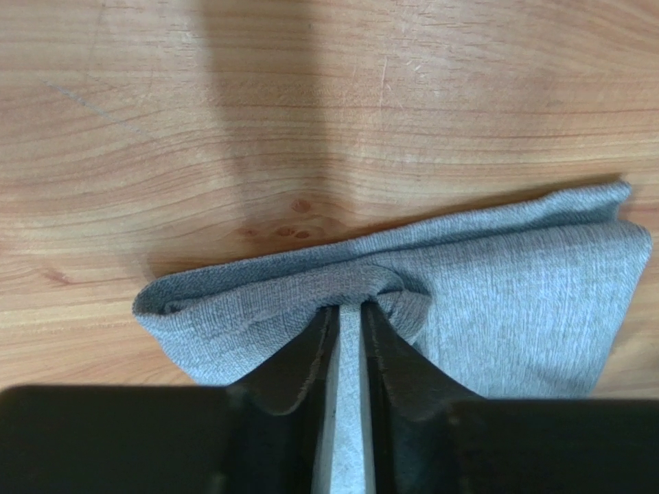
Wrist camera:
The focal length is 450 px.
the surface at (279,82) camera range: 10.2 cm
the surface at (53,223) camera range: 12.5 cm
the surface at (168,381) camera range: 19.1 cm
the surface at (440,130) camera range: 11.4 cm
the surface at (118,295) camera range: 14.8 cm
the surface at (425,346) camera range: 16.1 cm
